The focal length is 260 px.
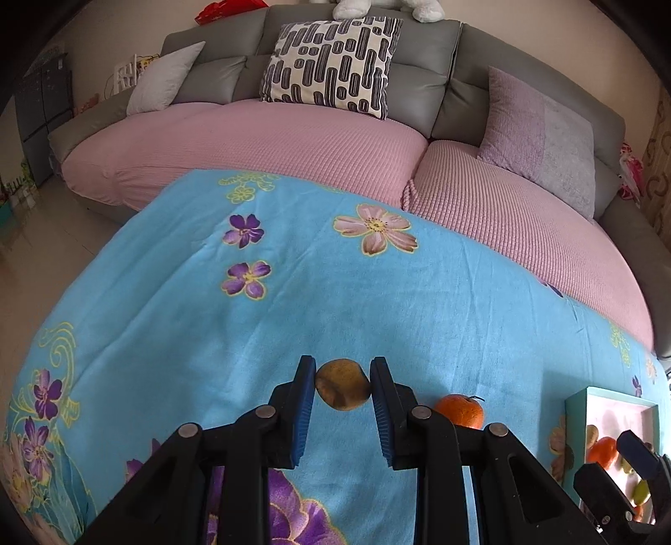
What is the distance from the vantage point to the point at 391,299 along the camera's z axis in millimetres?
210

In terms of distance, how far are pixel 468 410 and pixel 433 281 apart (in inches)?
4.91

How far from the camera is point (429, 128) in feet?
2.158

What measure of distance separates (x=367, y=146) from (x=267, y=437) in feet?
1.600

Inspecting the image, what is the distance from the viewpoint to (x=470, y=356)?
0.619ft

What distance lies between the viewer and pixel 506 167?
19.20 inches

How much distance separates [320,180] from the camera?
354 millimetres

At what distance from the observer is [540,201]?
406 millimetres

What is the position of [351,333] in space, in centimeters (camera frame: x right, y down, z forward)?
(0.9, 2.8, 18.8)

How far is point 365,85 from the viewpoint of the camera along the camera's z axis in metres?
0.510

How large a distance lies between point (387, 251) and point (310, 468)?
196 millimetres

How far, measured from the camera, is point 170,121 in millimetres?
529

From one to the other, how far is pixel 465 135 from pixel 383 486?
86.0 cm

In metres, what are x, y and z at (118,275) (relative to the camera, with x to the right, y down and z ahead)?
(-0.215, -0.020, 0.181)

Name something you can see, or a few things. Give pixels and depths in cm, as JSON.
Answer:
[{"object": "blue floral cloth", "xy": [294, 302], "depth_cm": 19.8}, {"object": "round brownish-yellow fruit", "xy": [342, 384], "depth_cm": 10.9}]

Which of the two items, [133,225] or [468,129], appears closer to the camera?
[133,225]

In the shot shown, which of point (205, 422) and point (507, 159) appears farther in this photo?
point (507, 159)

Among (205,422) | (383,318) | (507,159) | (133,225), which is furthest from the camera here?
(507,159)
